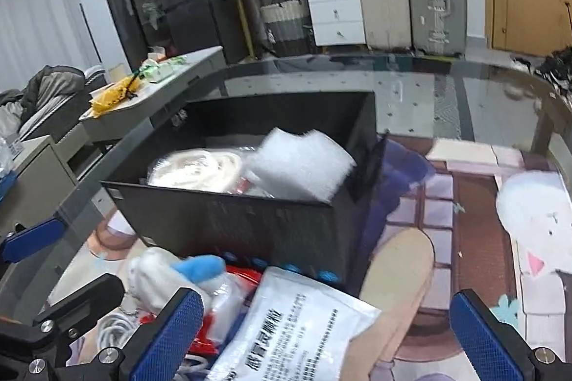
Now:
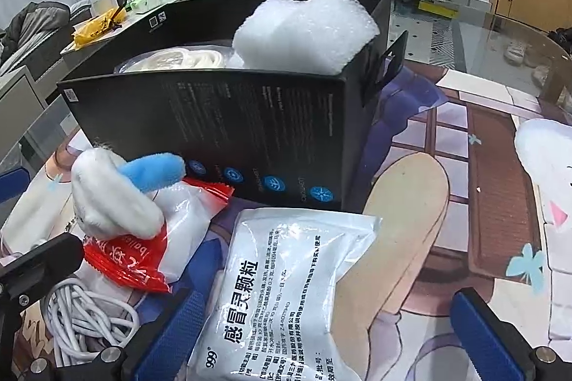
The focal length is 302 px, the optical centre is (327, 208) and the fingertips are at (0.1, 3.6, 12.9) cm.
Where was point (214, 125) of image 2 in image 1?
[243, 231]
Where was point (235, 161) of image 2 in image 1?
[261, 254]
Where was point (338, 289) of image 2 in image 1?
[348, 350]
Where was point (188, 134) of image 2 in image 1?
[222, 234]
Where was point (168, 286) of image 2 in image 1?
[215, 349]
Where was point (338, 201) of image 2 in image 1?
[341, 282]
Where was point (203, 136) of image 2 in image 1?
[235, 237]
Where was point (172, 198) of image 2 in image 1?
[214, 282]
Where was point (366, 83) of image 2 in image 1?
[356, 186]
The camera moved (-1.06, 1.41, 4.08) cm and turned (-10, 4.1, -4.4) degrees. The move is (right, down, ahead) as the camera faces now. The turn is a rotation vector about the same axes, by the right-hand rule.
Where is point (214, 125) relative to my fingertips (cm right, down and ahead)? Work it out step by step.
Match in image 1: (243, 231)
Lens distortion: too large to triangulate
Depth by eye ≈ 11.1 cm
Right of the camera ≈ -4.5 cm
Down from the camera ≈ -3.3 cm
Offset = (right, down, depth) − fingertips = (-4.5, -3.3, 11.1) − (0.1, 3.6, 12.9) = (-4.6, -6.9, -1.8) cm
If I closed now, would that point be between the fingertips? no
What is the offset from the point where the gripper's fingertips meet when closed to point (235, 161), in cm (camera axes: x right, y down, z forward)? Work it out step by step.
Match in image 1: (261, 254)
Lens distortion: too large to triangulate
Depth by eye ≈ 12.6 cm
Right of the camera ≈ -4.0 cm
Down from the camera ≈ -2.1 cm
Offset = (right, down, depth) − fingertips = (-4.0, -2.1, 12.6) − (0.1, 3.6, 12.9) = (-4.1, -5.7, -0.3) cm
If I closed now, would that point be between the fingertips? no
